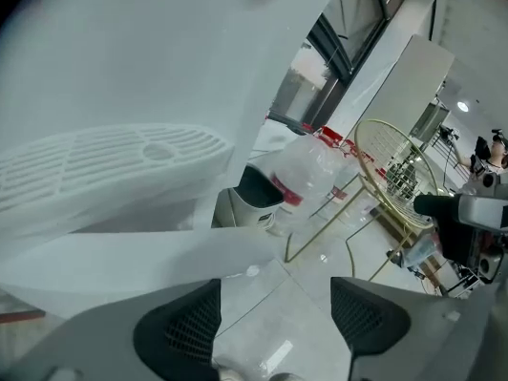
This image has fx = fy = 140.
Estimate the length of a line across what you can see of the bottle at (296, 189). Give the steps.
Real span ≈ 51.8 cm
Edge pixels: (277, 234), (325, 126)
Span in the image = √((325 − 277)² + (234 − 126)²) = 118 px
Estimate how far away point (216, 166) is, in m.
0.111
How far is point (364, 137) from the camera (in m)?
1.069
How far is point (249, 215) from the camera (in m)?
0.455
